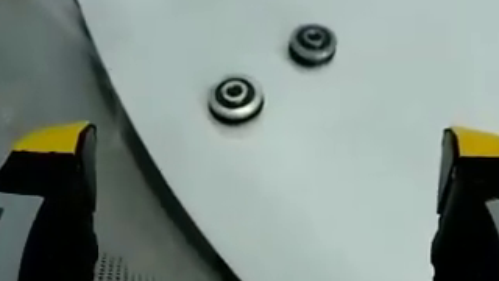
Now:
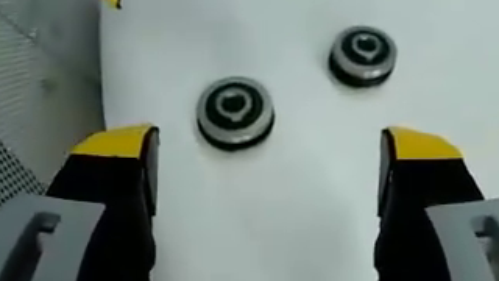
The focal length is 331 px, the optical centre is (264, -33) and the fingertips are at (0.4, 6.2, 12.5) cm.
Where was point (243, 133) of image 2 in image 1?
[244, 110]
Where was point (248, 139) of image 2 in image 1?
[248, 115]
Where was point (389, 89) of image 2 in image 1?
[335, 66]
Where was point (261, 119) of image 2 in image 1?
[255, 100]
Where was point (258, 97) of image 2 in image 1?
[249, 85]
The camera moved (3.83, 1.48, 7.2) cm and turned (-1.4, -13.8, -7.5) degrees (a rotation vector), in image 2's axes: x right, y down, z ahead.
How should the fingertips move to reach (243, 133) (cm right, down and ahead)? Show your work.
Match in image 1: (244, 110)
Lens distortion: noticeable, but triangulation still works here
Corrected for the turn = (244, 110) rotated by (1.4, 13.8, 7.5) degrees = (306, 103)
Disparity in x = 306 - 243 = 63 px
Pixels from centre = 306 - 264 = 42 px
Depth = (focal length * move right - pixels from centre * move ahead) / disparity = (331 * 3.83 - 42 * 7.2) / 63 = (1267.73 - 302.4) / 63 = 965.33 / 63 = 15.3 cm
Right of the camera ≈ -1.1 cm
Down from the camera ≈ 8.4 cm
Offset = (right, down, depth) - fingertips = (-1.1, 8.4, 15.3) - (0.4, 6.2, 12.5) = (-1.5, 2.2, 2.8) cm
Between the fingers? no
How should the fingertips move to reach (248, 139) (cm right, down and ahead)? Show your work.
Match in image 1: (248, 115)
Lens distortion: noticeable, but triangulation still works here
Corrected for the turn = (248, 115) rotated by (1.4, 13.8, 7.5) degrees = (309, 109)
Disparity in x = 309 - 248 = 61 px
Pixels from centre = 309 - 264 = 45 px
Depth = (focal length * move right - pixels from centre * move ahead) / disparity = (331 * 3.83 - 45 * 7.2) / 61 = (1267.73 - 324) / 61 = 943.73 / 61 = 15.5 cm
Right of the camera ≈ -0.8 cm
Down from the camera ≈ 8.9 cm
Offset = (right, down, depth) - fingertips = (-0.8, 8.9, 15.5) - (0.4, 6.2, 12.5) = (-1.2, 2.7, 3.0) cm
Between the fingers? no
